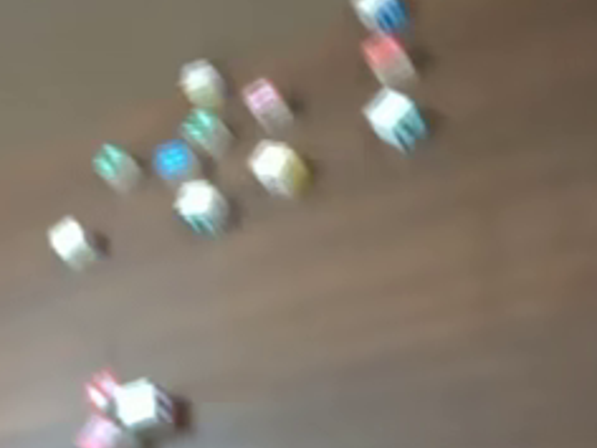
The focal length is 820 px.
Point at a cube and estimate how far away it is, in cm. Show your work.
Position in the image: (395, 117)
Endpoints: (375, 98), (417, 141)
Span in the image = sqrt((417 - 375)**2 + (141 - 98)**2) = 60 px
Physical span ~ 5.0 cm
Depth = focal length * physical span / span in the image = 820 * 5.0 / 60 = 68.3 cm
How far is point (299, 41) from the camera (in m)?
0.839
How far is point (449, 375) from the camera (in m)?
0.541
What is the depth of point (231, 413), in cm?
61.8
